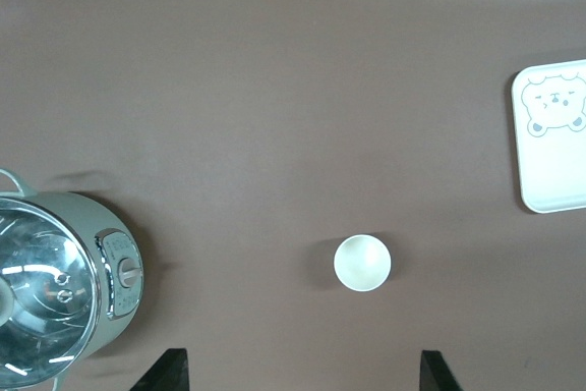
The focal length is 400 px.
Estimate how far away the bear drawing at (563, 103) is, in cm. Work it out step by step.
True span ≈ 8.8 cm
Edges: (527, 108), (584, 101)
Apparent span = √((584 - 527)² + (108 - 101)²) = 57 px
Distance from the camera = focal length × true span / apparent span = 400 × 8.8 / 57 = 61.8 cm
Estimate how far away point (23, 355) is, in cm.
53.2
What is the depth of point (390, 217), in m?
0.613
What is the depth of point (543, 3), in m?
0.589
